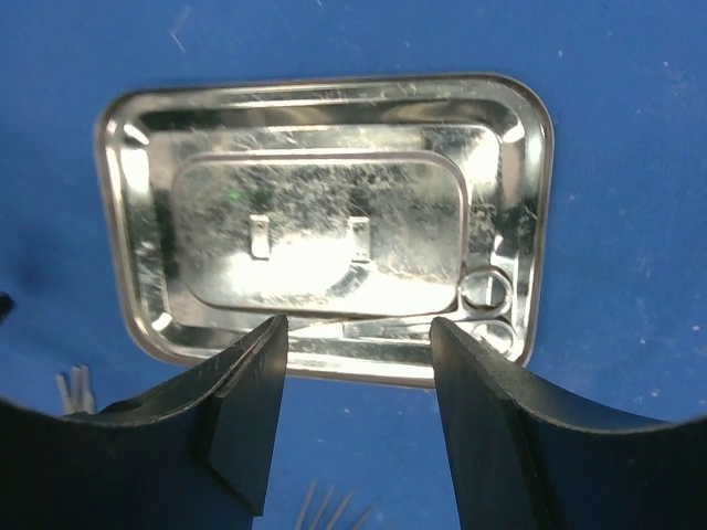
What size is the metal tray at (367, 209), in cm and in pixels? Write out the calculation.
Actual span ≈ 26.0 cm
Opposite edges: (112, 245), (545, 226)
Span in pixels = √((545 − 112)² + (245 − 226)²) = 433 px
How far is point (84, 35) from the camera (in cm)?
24.4
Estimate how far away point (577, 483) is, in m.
0.06
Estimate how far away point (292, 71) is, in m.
0.23
